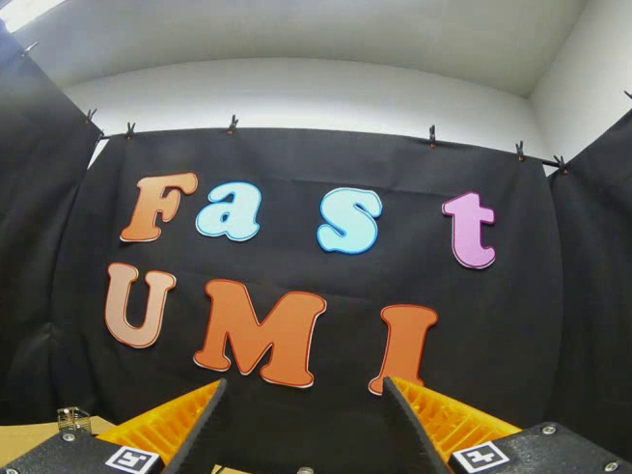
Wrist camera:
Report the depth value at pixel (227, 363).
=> Measured from the camera, pixel (227, 363) is 0.622 m away.
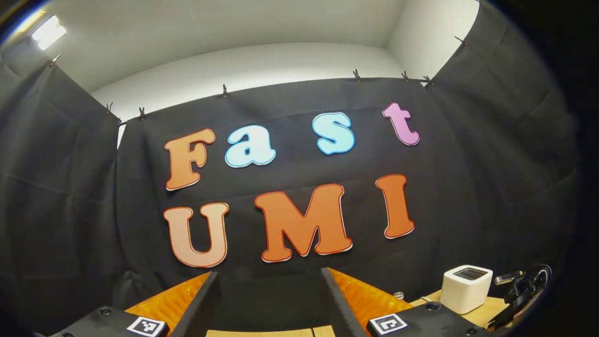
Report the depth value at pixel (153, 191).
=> Measured from the camera, pixel (153, 191) is 0.802 m away.
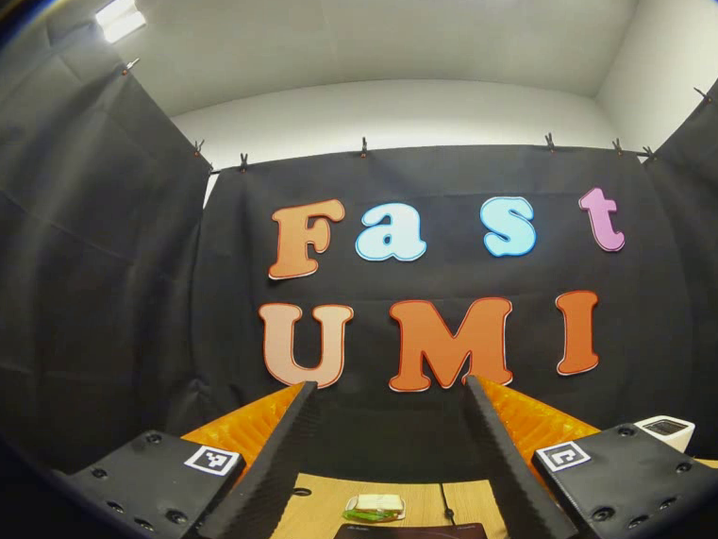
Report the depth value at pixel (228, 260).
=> Measured from the camera, pixel (228, 260) is 1.017 m away.
